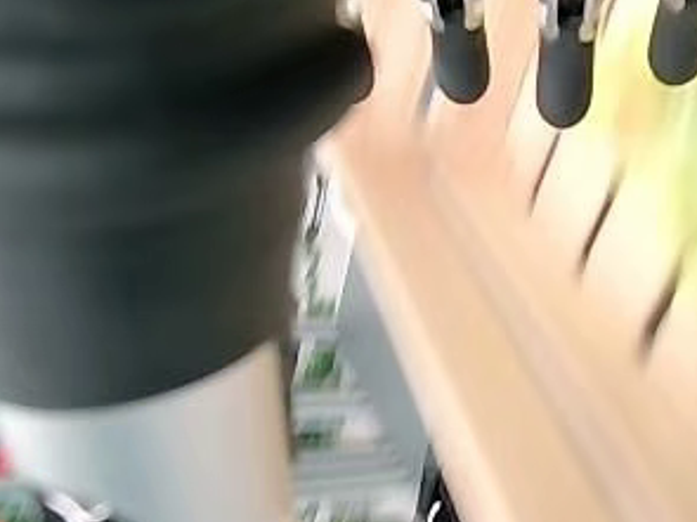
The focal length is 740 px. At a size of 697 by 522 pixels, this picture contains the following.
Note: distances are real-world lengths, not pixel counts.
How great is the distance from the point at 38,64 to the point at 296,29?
0.062ft

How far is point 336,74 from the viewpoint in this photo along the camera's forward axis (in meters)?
0.068

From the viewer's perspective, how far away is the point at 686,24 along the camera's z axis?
140mm

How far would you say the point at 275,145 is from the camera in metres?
0.067

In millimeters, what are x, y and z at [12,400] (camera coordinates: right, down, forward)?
(-34, 15, 84)

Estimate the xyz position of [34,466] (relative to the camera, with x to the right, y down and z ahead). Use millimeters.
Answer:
(-35, 23, 92)

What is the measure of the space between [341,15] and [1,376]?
0.163ft

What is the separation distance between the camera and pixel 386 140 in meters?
0.410

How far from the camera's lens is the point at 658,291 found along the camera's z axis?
0.919ft

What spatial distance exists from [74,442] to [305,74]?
5.0 centimetres

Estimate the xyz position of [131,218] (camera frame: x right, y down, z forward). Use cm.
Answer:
(-1.8, -0.4, 6.7)

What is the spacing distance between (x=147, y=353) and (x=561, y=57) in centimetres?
11.9

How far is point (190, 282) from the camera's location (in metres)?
0.075

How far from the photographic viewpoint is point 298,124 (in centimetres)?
6.7

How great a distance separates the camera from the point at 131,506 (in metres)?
0.096

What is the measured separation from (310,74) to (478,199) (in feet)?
1.061

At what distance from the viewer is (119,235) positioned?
6.8 centimetres
